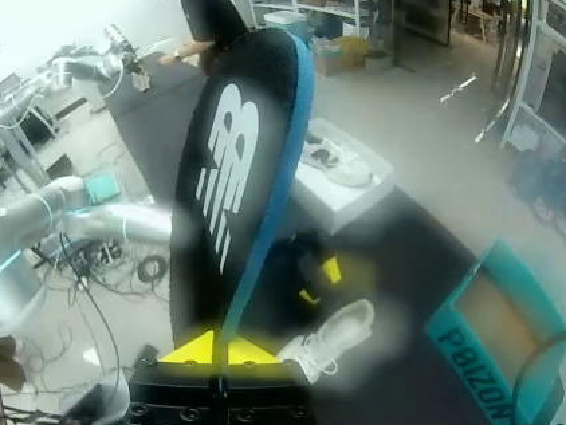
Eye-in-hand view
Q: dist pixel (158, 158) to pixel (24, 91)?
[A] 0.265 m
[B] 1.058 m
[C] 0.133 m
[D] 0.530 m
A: [B]
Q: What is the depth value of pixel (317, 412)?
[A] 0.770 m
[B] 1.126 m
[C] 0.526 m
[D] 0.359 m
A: [C]
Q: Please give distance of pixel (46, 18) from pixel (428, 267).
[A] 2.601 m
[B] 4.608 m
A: [B]
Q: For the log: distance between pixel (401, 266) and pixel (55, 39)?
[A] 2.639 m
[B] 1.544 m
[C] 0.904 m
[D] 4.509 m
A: [D]
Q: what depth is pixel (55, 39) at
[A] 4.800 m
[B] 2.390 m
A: [B]
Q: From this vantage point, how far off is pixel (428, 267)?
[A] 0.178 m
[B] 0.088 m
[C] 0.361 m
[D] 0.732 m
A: [D]
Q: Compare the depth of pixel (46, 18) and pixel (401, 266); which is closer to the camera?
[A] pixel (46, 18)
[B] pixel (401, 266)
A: [B]
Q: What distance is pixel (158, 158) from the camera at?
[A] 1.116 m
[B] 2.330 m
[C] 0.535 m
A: [A]
